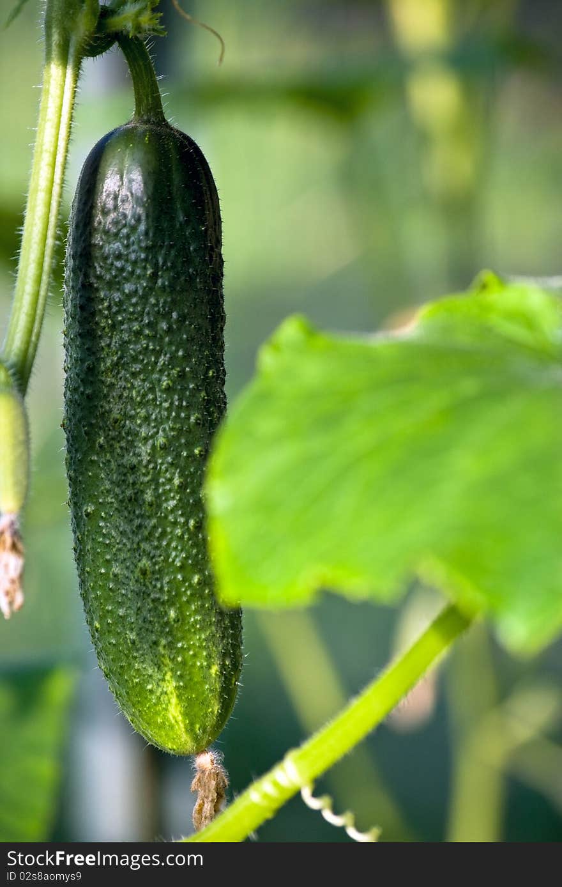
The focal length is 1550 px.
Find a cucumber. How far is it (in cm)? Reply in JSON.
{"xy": [147, 429], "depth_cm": 32.8}
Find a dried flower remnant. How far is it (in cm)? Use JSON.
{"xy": [208, 788], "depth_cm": 33.6}
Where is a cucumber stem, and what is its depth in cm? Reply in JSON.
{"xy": [335, 735], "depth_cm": 28.8}
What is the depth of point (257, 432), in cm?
25.1
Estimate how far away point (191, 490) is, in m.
0.333
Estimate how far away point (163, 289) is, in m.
0.328
